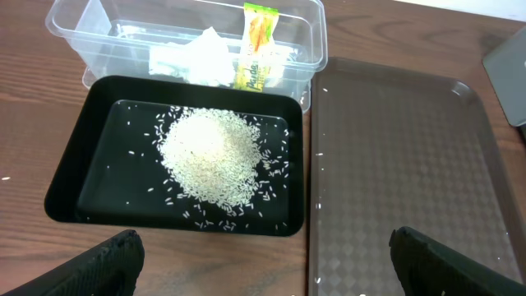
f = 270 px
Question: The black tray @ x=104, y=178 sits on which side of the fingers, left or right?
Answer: Left.

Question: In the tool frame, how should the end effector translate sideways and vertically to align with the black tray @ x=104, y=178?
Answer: 0.196 m left, 0.103 m down.

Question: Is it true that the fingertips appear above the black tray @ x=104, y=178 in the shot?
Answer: No.

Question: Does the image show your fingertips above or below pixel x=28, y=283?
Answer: Above.

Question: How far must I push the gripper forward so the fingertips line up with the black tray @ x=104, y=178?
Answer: Roughly 0.204 m.

